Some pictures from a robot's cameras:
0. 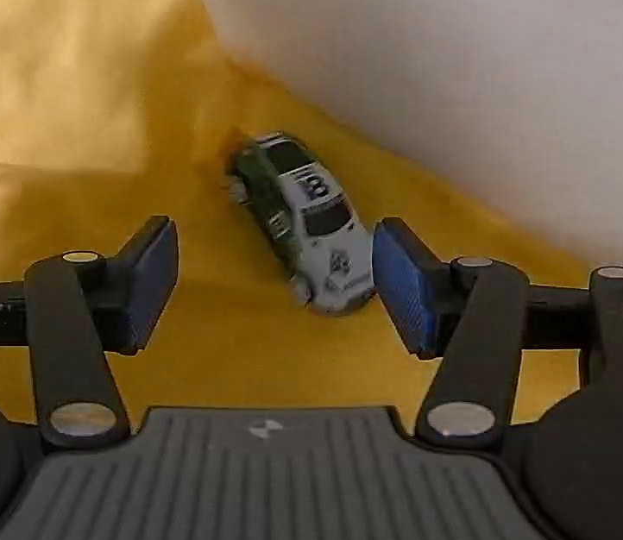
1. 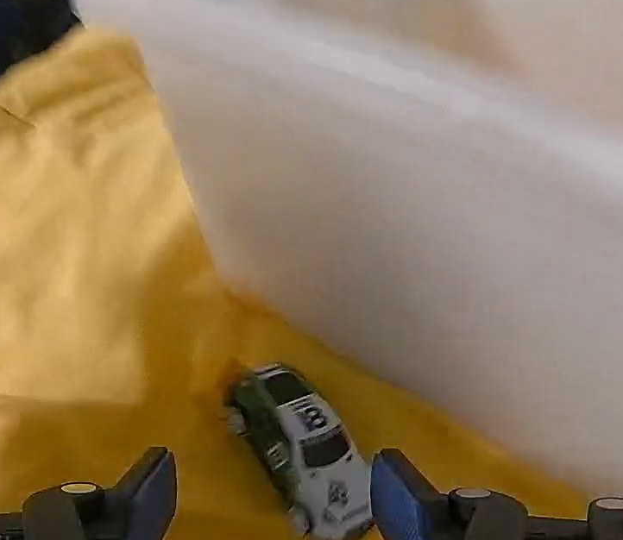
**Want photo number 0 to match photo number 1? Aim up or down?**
Up

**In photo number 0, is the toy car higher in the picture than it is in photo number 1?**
Yes

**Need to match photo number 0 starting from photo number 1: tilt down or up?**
Down

